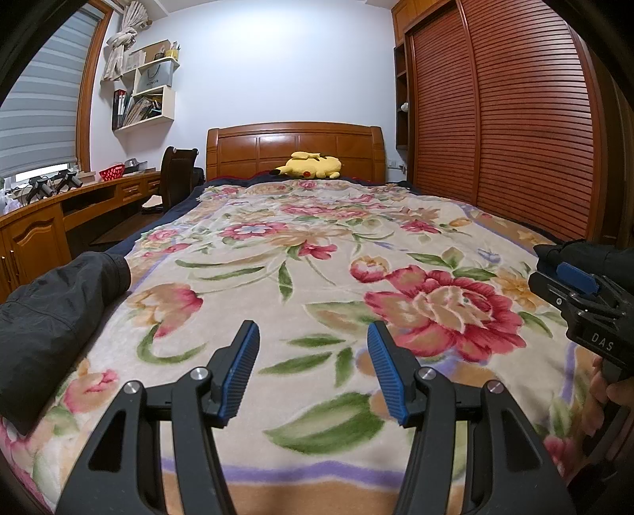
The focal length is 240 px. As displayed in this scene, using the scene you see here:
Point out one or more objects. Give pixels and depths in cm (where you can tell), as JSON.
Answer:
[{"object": "black jacket sleeve", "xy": [59, 317]}, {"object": "slatted wardrobe", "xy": [515, 119]}, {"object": "floral blanket", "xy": [301, 253], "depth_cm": 55.1}, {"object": "dark chair", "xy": [176, 174], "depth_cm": 117.1}, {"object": "wooden headboard", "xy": [295, 148], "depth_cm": 176.4}, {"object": "wooden desk", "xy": [59, 214]}]

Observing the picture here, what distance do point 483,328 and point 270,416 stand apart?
0.297 metres

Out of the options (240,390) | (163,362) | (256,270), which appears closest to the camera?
(240,390)

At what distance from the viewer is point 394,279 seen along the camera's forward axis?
44.0 centimetres

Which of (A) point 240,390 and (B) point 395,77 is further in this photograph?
(B) point 395,77

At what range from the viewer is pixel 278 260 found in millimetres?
518

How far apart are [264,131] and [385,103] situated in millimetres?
1100

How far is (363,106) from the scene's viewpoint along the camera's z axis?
5.813 ft

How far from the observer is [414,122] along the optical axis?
4.803ft

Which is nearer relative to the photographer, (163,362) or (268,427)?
(268,427)

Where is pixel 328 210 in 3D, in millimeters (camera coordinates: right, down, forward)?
(55, -221, 1001)

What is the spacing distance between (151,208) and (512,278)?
5.880ft

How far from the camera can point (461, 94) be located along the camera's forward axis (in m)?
0.930

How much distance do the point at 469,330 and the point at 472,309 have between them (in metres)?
0.064

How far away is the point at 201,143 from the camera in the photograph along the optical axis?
1714 mm

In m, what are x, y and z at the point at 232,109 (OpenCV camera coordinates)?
(-0.690, -1.275, 1.643)

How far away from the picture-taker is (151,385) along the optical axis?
0.193 m

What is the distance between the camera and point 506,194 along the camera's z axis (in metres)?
0.817
